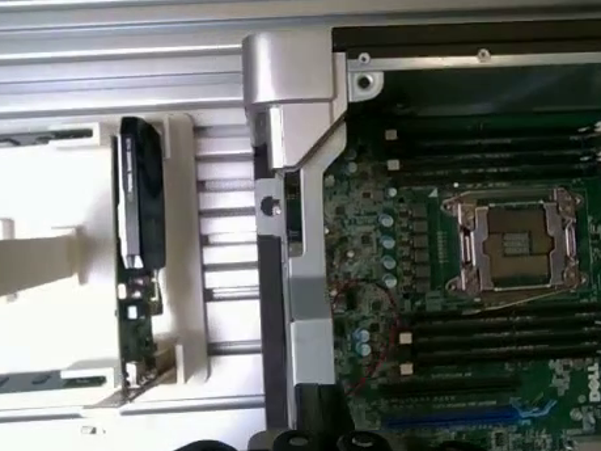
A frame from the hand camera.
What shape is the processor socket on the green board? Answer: Roughly square
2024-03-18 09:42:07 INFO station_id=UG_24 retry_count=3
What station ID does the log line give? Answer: UG_24
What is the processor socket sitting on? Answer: The processor socket is on the green motherboard.
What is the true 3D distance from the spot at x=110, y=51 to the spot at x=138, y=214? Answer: Around 15 centimeters.
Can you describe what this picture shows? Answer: It shows a green Dell computer motherboard with an empty-looking processor socket inside a metal case, beside a white holder with a black-covered circuit card standing in it.
